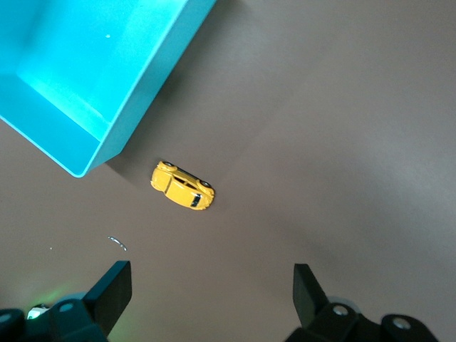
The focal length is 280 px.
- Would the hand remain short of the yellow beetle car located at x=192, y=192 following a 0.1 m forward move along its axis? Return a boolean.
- True
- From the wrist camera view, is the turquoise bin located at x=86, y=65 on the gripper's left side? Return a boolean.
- True
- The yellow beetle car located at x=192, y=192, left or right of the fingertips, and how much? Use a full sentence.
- The off-center distance of the yellow beetle car located at x=192, y=192 from the gripper centerline is 1.9 in to the left.
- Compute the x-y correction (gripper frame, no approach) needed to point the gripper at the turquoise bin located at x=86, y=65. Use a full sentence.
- In gripper coordinates, pointing the fingers straight at the turquoise bin located at x=86, y=65 calls for a shift of 8.6 in to the left and 8.3 in up.
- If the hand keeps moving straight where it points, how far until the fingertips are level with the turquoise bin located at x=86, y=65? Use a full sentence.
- The approach-axis offset between the TCP and the turquoise bin located at x=86, y=65 is 11.5 in.
